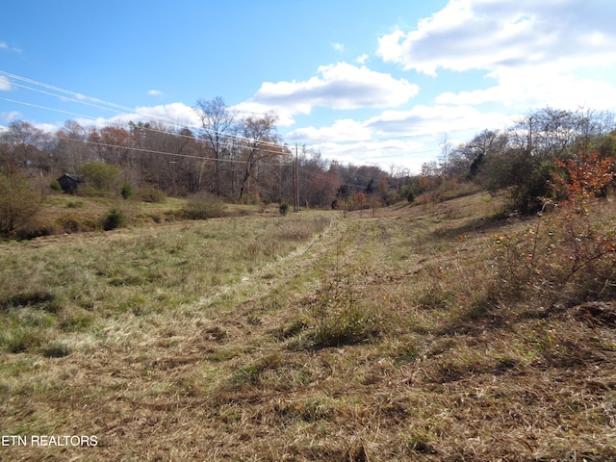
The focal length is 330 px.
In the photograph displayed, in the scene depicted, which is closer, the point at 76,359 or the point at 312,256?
the point at 76,359

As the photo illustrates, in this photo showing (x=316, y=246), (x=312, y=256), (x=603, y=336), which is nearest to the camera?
(x=603, y=336)

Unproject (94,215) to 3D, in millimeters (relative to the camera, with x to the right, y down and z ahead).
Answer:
(-13857, -1032, 21500)

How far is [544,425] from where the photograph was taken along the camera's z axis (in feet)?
7.57

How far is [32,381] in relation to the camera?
422cm

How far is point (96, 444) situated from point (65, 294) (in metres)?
5.27

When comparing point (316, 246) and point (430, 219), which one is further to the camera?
point (430, 219)

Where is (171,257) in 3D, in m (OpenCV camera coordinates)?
(-4.73, 0.92, 11.49)

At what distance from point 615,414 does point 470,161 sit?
2770 inches

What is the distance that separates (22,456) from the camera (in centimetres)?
290

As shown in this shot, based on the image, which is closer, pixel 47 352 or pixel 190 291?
pixel 47 352

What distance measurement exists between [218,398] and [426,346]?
2.51 metres

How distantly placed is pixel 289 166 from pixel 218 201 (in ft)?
118

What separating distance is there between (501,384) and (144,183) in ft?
164

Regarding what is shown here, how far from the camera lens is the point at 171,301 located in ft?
25.0

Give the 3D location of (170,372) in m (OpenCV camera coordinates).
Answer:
(-1.93, 1.98, 4.66)

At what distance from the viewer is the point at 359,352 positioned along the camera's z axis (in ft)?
14.2

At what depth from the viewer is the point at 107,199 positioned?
28.9m

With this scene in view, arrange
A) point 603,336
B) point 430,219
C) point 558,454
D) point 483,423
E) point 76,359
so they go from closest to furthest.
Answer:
point 558,454 < point 483,423 < point 603,336 < point 76,359 < point 430,219

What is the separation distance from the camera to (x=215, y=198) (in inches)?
1259

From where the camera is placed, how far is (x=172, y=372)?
4.64 meters

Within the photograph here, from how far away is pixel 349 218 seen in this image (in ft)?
117

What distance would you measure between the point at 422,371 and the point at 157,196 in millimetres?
36503
